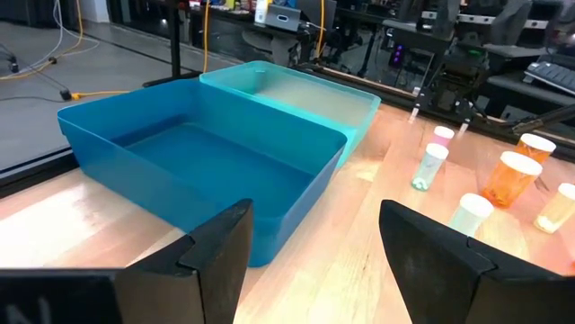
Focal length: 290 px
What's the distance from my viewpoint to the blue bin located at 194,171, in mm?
Approximately 352 mm.
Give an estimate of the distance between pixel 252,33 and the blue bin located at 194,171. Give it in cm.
Around 247.7 cm.
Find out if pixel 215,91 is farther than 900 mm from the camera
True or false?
False
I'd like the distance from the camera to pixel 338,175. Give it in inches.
Depth: 15.8 in.
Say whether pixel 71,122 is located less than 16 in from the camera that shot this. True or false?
True
